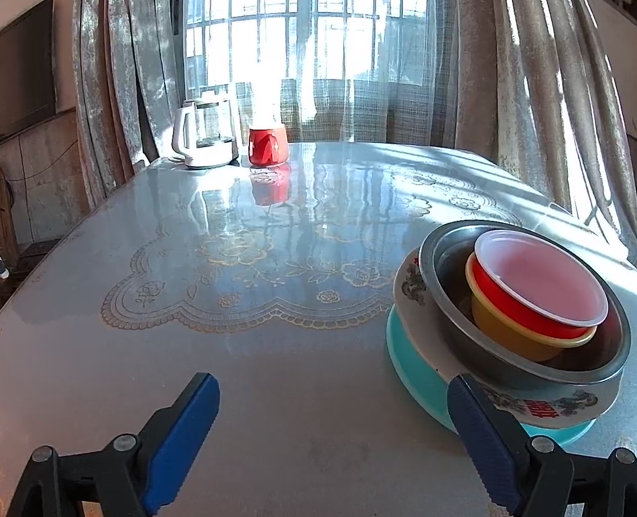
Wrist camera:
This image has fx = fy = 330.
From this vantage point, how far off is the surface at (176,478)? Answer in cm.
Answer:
The camera is 6.6 cm from the surface at (176,478).
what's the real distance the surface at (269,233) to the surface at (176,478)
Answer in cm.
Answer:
Approximately 36.2 cm.
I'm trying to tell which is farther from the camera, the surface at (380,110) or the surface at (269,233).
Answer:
The surface at (380,110), I'd say.
